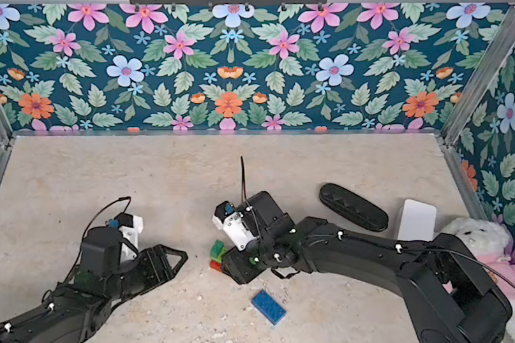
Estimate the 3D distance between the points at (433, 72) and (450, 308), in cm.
78.7
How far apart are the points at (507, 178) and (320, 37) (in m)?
0.524
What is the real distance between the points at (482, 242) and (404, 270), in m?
0.478
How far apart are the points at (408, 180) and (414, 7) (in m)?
0.397
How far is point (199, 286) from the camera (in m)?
0.951
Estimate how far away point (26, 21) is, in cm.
101.3
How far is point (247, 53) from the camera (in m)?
1.081
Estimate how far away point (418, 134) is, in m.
1.246
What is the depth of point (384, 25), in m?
1.025
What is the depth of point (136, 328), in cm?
90.5
